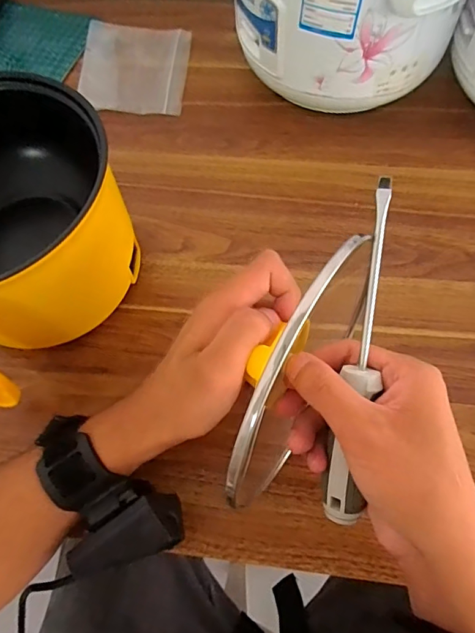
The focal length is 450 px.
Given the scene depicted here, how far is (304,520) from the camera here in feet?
0.986

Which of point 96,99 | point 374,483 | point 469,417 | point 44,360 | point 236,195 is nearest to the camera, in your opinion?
point 374,483

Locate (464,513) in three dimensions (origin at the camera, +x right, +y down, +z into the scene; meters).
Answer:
(0.100, 0.087, 0.196)

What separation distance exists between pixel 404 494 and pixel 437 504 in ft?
0.046

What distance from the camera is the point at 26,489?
0.834 feet

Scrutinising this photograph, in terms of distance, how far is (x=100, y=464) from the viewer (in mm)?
258

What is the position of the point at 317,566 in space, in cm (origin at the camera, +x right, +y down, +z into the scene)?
(5.2, 16.2, 28.9)

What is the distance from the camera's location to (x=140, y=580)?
1.443ft

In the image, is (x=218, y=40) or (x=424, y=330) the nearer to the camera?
(x=424, y=330)

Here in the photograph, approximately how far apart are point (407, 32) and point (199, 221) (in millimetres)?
226

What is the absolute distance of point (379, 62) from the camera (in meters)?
0.375

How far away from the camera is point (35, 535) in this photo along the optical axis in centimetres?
26.4

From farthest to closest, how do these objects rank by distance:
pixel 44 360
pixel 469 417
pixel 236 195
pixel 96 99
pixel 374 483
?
1. pixel 96 99
2. pixel 236 195
3. pixel 44 360
4. pixel 469 417
5. pixel 374 483

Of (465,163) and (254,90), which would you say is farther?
(254,90)

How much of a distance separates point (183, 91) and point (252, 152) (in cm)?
11.1

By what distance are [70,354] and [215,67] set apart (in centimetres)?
34.5

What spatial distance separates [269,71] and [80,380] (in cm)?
32.5

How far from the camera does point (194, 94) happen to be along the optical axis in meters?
0.468

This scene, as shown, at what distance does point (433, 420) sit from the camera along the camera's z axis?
0.210 meters

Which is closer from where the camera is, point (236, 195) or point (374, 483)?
point (374, 483)

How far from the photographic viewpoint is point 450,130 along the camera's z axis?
43.2 centimetres

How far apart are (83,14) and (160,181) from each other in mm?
274

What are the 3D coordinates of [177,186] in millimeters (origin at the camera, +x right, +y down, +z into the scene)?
(-57, -124, 424)
